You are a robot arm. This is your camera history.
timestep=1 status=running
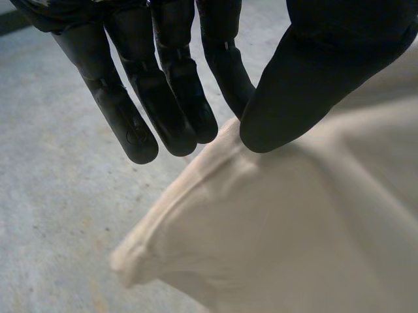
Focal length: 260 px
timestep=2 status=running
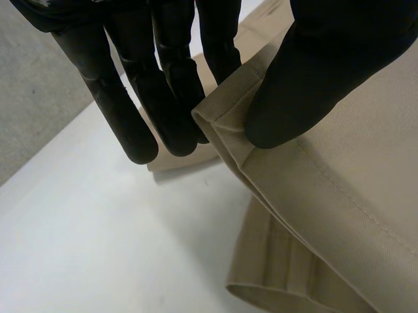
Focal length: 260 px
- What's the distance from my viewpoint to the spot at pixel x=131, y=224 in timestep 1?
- 64 centimeters
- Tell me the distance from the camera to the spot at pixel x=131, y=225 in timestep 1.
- 64 centimeters
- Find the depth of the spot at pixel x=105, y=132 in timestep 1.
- 80 centimeters
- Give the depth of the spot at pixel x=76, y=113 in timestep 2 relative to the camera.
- 64 centimeters
